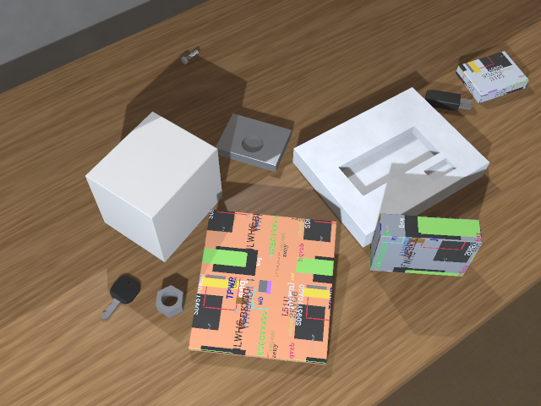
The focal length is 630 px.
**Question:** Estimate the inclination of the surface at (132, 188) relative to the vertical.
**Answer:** 90 deg

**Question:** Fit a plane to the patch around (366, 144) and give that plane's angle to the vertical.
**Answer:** 90 deg

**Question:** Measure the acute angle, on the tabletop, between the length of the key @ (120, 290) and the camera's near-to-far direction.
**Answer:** 30 deg

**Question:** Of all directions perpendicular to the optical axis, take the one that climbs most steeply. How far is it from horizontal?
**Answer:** 33 deg

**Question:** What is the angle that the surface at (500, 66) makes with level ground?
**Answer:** 0 deg

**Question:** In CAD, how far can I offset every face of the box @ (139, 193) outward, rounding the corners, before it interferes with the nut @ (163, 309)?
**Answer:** 3.4 centimeters

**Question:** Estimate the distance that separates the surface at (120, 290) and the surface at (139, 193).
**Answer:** 11.0 centimeters

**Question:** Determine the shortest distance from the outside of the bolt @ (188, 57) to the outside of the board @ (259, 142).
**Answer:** 11.1 centimeters

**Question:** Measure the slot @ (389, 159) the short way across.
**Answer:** 4.5 centimeters

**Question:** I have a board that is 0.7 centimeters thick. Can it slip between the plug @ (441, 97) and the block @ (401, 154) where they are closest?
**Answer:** Yes

